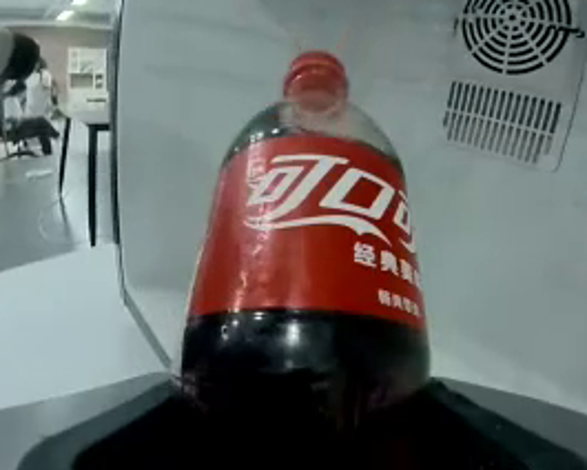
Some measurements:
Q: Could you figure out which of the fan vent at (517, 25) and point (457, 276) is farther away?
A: Point (457, 276).
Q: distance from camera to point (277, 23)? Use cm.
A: 25.7 centimeters.
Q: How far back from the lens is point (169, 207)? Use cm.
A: 27.4 centimeters.
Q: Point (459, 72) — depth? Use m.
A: 0.237 meters.
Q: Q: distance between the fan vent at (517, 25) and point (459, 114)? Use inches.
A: 3.3 inches.
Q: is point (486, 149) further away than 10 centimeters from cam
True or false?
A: True.
